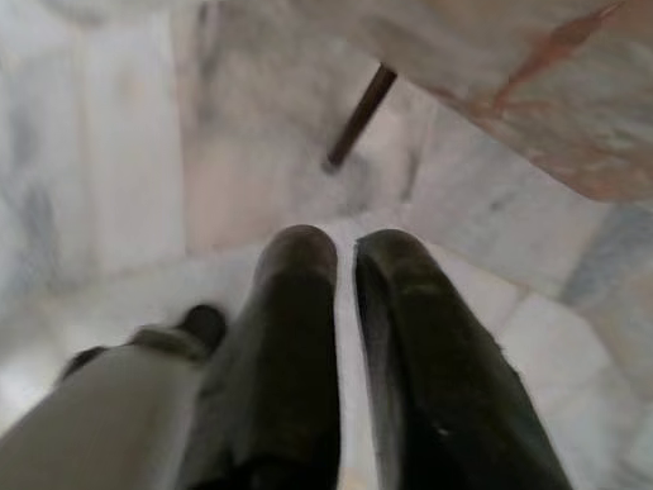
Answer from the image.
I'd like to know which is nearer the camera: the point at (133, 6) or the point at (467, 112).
the point at (467, 112)

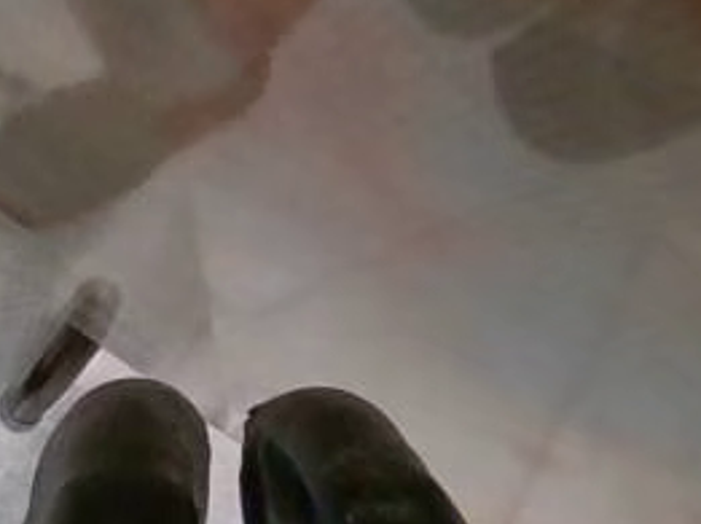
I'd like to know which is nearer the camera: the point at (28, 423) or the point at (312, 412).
the point at (312, 412)

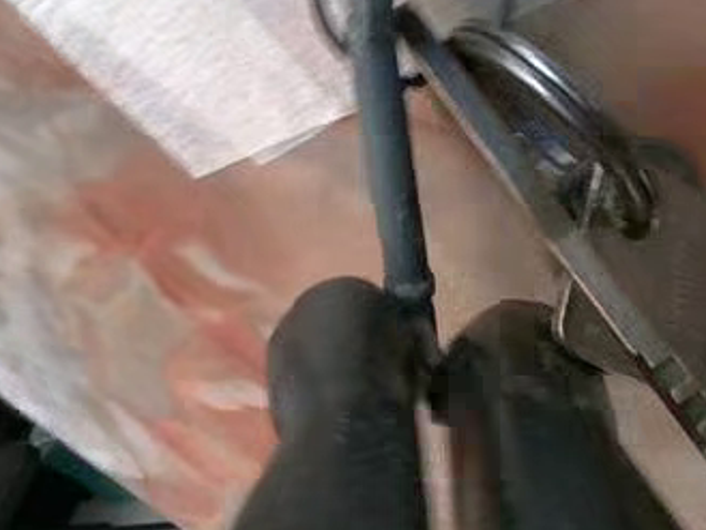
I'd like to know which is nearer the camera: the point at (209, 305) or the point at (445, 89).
the point at (445, 89)

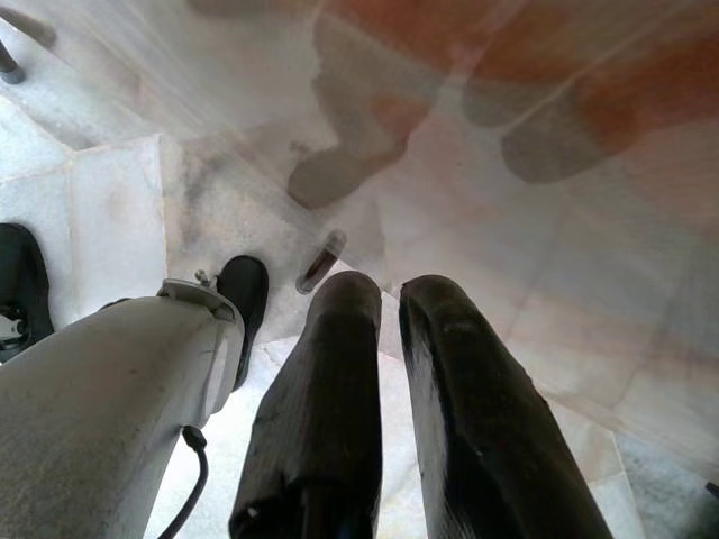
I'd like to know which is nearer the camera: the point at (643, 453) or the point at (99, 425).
the point at (99, 425)

